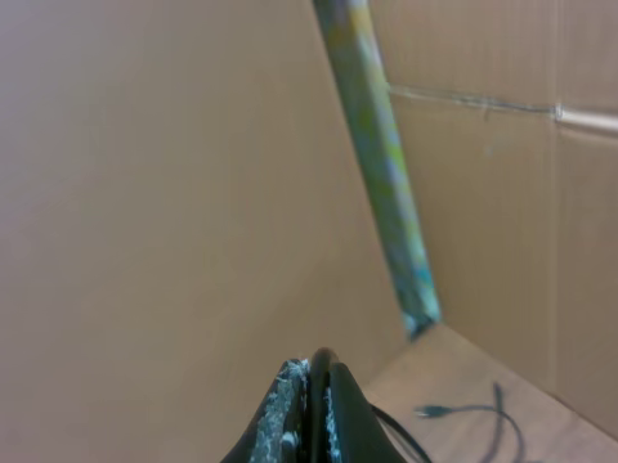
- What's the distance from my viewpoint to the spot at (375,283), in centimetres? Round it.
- approximately 64 cm
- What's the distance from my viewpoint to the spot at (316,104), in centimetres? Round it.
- approximately 48 cm
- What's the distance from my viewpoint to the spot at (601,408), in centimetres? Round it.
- approximately 51 cm
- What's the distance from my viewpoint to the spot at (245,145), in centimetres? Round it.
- approximately 46 cm
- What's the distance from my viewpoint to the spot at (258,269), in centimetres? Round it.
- approximately 52 cm
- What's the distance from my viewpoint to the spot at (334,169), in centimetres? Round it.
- approximately 53 cm
